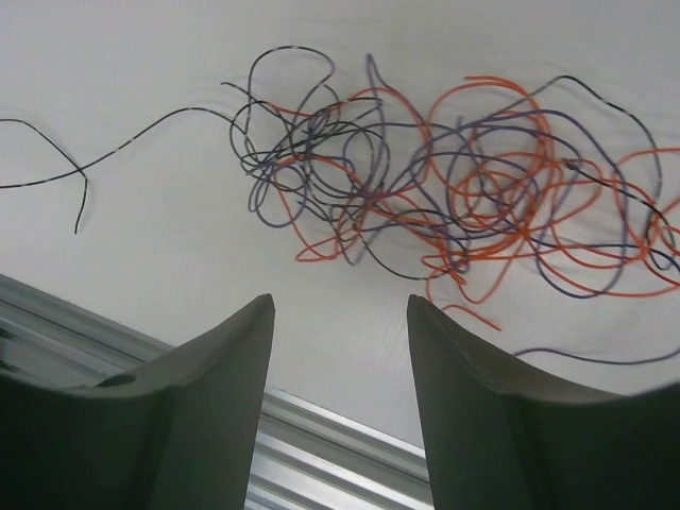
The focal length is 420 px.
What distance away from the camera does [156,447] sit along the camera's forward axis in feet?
0.187

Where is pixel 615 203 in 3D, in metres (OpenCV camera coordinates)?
(0.172, -0.034, 0.261)

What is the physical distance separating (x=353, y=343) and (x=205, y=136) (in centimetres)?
18.7

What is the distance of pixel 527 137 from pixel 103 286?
33.8 centimetres

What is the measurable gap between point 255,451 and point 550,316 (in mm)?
248

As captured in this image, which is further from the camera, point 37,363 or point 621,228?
point 37,363

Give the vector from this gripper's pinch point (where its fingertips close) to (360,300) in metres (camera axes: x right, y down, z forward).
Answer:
(0.014, 0.013, 0.150)

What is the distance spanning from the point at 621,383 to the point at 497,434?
0.274m

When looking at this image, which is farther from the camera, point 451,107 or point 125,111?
point 125,111

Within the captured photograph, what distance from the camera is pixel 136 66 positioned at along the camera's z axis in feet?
0.995

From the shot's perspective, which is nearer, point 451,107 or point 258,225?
point 451,107

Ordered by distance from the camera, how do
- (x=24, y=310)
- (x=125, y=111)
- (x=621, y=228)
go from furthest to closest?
(x=24, y=310) → (x=125, y=111) → (x=621, y=228)

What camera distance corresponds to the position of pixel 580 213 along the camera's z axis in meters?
0.265

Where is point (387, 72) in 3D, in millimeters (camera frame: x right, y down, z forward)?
(29, -123, 274)

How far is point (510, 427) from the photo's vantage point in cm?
5.9

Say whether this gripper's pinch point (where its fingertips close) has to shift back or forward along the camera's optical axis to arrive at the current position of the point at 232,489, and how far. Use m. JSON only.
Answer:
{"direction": "back", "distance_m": 0.055}

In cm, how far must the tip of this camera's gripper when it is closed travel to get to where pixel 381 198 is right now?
15.1

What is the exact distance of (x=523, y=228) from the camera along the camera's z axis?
272 mm

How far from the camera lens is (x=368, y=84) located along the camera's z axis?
0.909 ft

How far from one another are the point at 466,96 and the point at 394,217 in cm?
9.1

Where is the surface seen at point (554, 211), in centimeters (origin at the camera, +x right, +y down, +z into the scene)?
(13.7, -3.0, 26.8)

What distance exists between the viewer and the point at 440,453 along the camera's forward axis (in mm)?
100

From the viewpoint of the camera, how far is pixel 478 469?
73 millimetres

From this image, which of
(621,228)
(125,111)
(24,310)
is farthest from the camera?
(24,310)

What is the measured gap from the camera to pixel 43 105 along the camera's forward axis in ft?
1.056

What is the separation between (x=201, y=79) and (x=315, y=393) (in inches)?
9.73

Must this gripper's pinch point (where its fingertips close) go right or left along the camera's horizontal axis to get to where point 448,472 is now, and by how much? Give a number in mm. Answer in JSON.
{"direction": "right", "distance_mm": 25}
